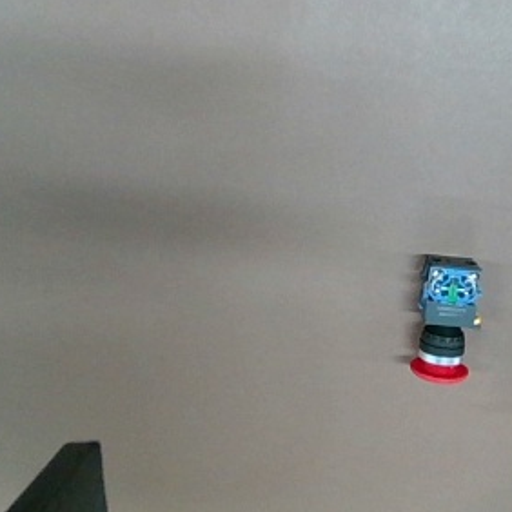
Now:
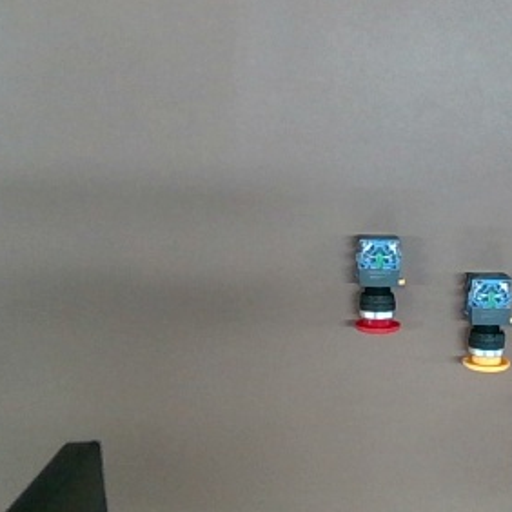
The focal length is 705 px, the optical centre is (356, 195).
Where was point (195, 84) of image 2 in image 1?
[234, 46]
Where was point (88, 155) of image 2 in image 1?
[88, 126]
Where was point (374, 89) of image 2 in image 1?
[468, 74]
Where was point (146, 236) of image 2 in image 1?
[157, 235]
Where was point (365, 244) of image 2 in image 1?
[438, 272]
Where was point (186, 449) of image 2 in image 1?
[190, 488]
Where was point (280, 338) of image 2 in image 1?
[316, 370]
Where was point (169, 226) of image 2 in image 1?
[188, 224]
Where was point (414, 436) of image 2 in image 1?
[465, 493]
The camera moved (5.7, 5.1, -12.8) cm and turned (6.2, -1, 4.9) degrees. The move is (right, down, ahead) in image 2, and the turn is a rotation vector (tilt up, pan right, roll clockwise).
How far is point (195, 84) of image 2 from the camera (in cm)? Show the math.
Same point in image 1: (234, 46)
Lens distortion: small
Corrected for the turn = (234, 46) rotated by (-6.2, 1, -4.9) degrees = (240, 135)
Shift in y = 135 − 84 = 51 px
Pixels from centre = 135 − 195 = -60 px
Depth = (focal length × move down − pixels from centre × move ahead) ÷ shift = (705 × 5.1 − (-60) × (-12.8)) ÷ 51 = (3595.5 − 768) ÷ 51 = 2827.5 ÷ 51 = 55.4 cm
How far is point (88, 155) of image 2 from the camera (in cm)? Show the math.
Same point in image 1: (88, 126)
Lens distortion: small
Corrected for the turn = (88, 126) rotated by (-6.2, 1, -4.9) degrees = (101, 225)
Shift in y = 225 − 155 = 70 px
Pixels from centre = 225 − 195 = 30 px
Depth = (focal length × move down − pixels from centre × move ahead) ÷ shift = (705 × 5.1 − 30 × (-12.8)) ÷ 70 = (3595.5 − (-384)) ÷ 70 = 3979.5 ÷ 70 = 56.9 cm
